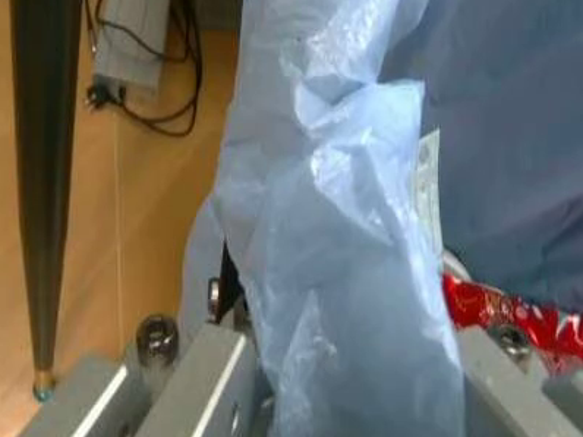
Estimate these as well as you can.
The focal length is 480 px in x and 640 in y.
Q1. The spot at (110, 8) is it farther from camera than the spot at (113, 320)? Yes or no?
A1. Yes.

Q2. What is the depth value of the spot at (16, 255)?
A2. It's roughly 79.1 cm from the lens.

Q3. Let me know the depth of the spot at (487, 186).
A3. It's about 23.0 cm away.

